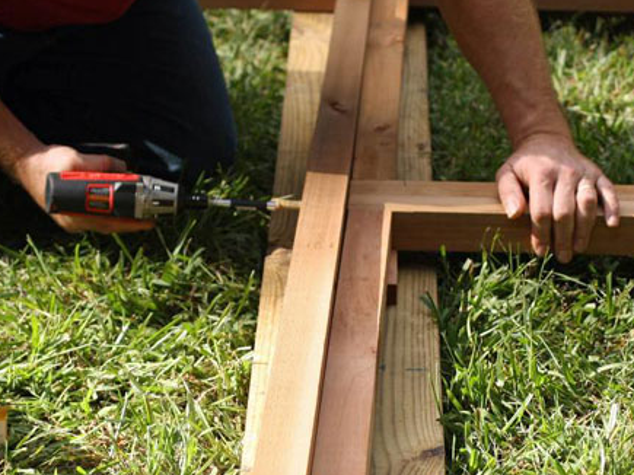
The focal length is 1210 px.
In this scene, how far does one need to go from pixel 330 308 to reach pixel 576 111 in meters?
1.38

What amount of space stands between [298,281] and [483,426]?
1.45 ft

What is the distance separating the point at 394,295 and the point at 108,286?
2.00 ft

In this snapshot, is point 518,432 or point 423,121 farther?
point 423,121

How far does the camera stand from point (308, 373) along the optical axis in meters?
2.02

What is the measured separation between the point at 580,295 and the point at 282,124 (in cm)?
109

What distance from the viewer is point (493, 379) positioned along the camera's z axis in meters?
2.22

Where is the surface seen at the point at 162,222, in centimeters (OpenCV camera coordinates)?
(-36, -4, 279)

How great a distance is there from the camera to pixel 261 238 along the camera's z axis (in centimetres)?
280

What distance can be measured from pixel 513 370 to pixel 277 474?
1.99 ft

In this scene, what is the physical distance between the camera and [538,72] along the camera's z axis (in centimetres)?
268

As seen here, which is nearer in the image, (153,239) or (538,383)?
(538,383)

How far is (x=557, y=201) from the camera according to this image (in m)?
2.46

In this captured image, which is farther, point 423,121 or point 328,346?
point 423,121

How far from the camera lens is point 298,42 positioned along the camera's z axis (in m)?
3.71

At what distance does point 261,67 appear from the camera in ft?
12.0

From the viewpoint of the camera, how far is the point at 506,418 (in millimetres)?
2163

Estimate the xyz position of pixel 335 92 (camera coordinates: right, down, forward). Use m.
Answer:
(0.05, -0.36, 3.02)

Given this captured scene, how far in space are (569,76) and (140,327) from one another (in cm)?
168

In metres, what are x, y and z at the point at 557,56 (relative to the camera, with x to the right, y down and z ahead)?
(0.71, -0.54, 3.64)

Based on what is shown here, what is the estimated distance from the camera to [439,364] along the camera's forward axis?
2.28m

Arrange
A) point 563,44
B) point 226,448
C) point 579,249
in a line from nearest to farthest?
1. point 226,448
2. point 579,249
3. point 563,44

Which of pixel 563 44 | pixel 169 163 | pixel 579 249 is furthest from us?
pixel 563 44
